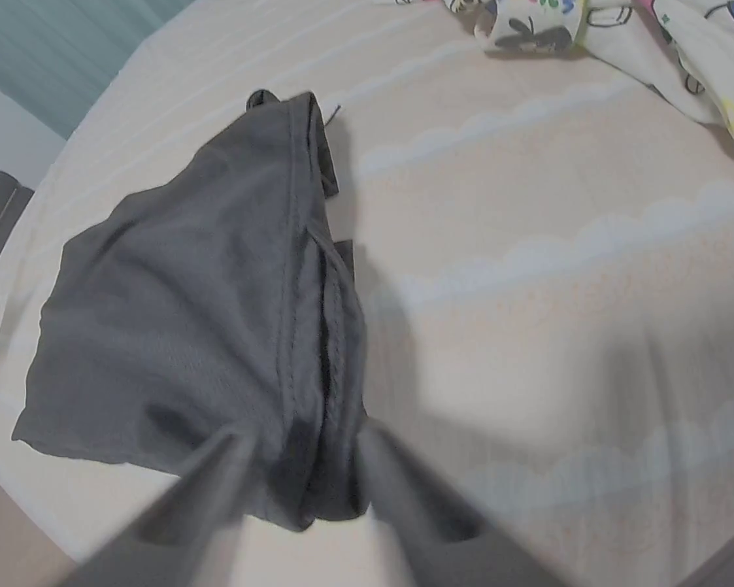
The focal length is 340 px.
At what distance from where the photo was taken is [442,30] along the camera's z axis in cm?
20.1

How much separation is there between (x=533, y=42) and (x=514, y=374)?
0.169 m

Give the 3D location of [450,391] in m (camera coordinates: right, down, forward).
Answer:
(0.030, 0.035, 0.121)

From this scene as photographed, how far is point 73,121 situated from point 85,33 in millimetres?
727

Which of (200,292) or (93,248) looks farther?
(93,248)

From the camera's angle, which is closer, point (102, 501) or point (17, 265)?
point (102, 501)

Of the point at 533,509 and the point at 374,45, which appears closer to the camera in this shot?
the point at 533,509

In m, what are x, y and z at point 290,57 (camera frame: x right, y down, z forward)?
(-0.066, -0.225, 0.271)

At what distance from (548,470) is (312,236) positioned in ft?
0.430

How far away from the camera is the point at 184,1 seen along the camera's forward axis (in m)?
1.054

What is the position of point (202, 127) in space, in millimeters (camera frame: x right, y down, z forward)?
(-160, -165, 284)

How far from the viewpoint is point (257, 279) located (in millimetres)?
157

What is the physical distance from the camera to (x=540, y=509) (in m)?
0.095

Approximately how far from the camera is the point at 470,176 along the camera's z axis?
0.496ft

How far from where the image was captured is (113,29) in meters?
1.077

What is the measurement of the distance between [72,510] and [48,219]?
1.762ft

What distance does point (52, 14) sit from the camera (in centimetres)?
87.4

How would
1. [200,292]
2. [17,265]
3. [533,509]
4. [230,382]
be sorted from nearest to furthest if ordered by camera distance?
[533,509], [230,382], [200,292], [17,265]

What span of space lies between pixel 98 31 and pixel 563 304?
2156 millimetres

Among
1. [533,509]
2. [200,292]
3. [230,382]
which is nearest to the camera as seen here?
[533,509]

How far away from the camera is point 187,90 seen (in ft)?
1.176

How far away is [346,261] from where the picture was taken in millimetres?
151

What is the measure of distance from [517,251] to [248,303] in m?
0.118
